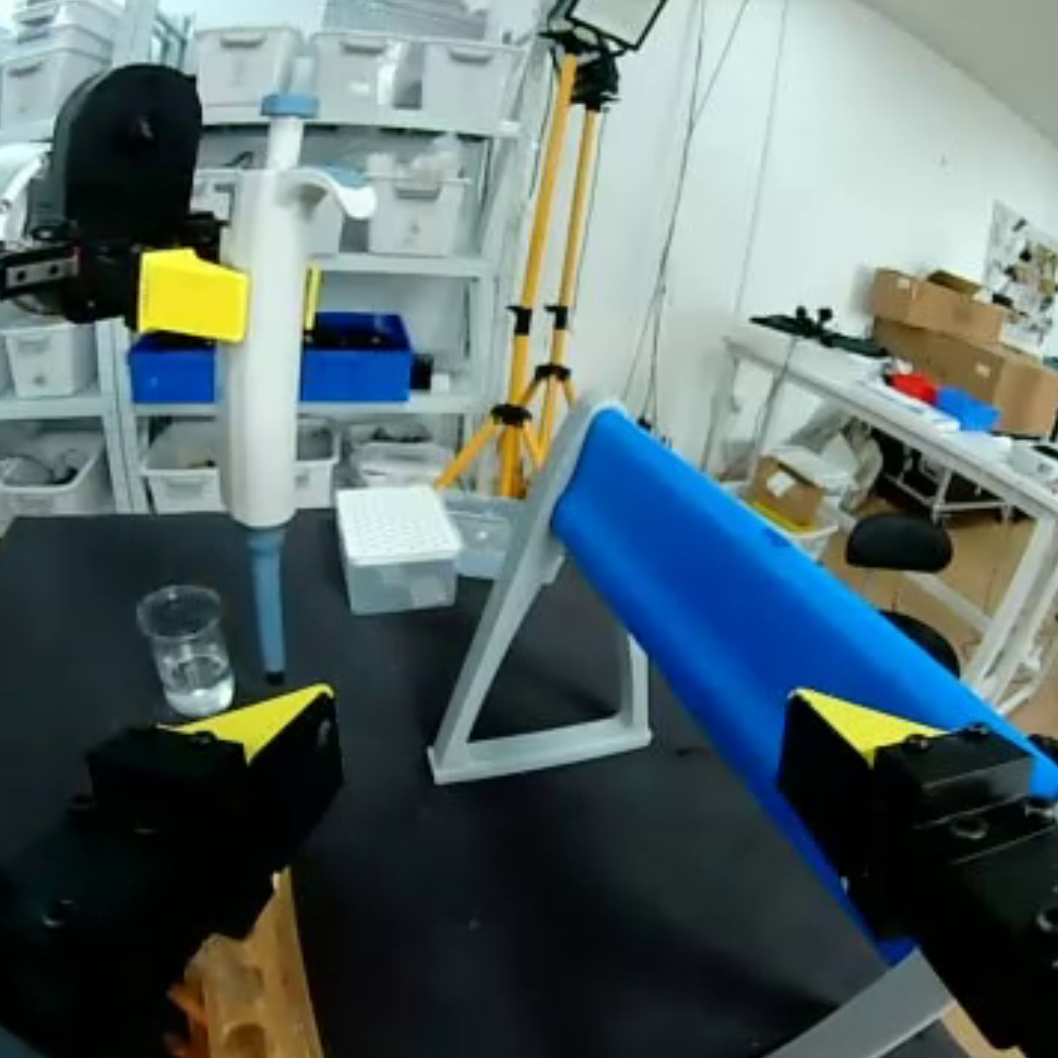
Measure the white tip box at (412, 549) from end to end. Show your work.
True size ≈ 11.1 cm
Edges: (340, 549), (462, 549)
Size in pixels = 462 - 340 = 122 px
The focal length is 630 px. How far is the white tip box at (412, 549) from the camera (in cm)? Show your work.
Depth = focal length × true size / size in pixels = 630 × 11.1 / 122 = 57.3 cm
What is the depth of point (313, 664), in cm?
47.5
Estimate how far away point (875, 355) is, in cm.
207.3
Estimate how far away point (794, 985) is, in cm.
26.0
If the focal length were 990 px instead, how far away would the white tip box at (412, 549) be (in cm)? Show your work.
Depth = focal length × true size / size in pixels = 990 × 11.1 / 122 = 90.1 cm
